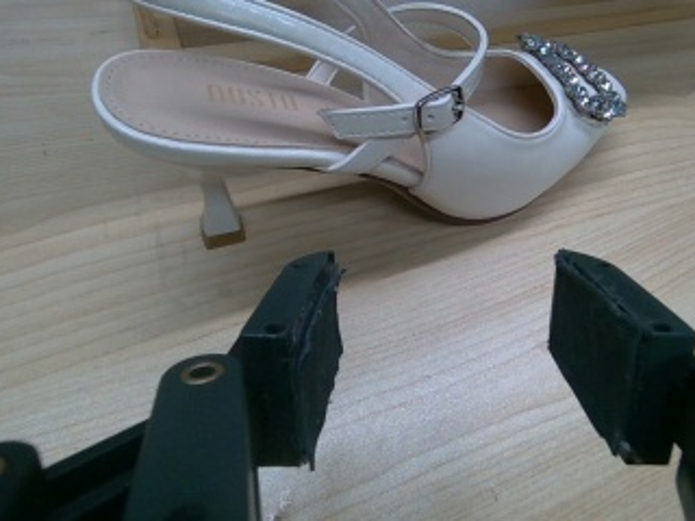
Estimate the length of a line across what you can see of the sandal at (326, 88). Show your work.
Physical size ≈ 18.1 cm
Edges: (138, 50), (593, 142)
Apparent size = √((593 − 138)² + (142 − 50)²) = 464 px
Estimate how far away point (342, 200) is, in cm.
21.0
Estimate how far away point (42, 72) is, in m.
0.24
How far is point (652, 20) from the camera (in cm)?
34.7
